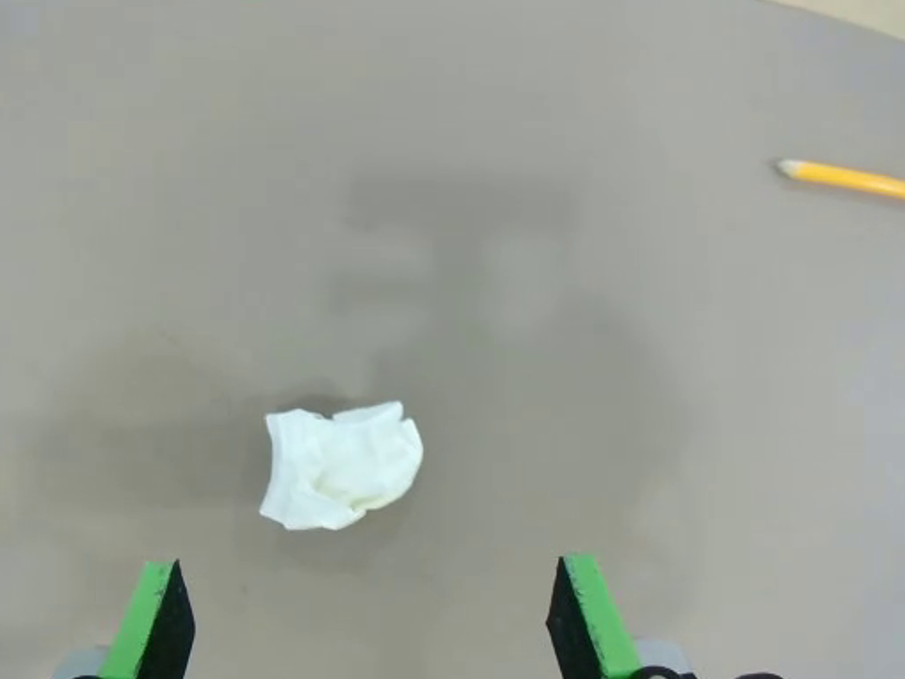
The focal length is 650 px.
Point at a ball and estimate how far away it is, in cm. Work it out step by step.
Position in the image: (344, 466)
Opposite edges: (271, 472), (422, 461)
Size in pixels = sqrt((422 - 271)^2 + (472 - 461)^2) = 151 px
Actual size: about 5.2 cm
Depth = focal length * actual size / size in pixels = 650 * 5.2 / 151 = 22.4 cm
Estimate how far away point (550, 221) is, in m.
0.223
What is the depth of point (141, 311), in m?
0.236
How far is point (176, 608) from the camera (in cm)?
12.2
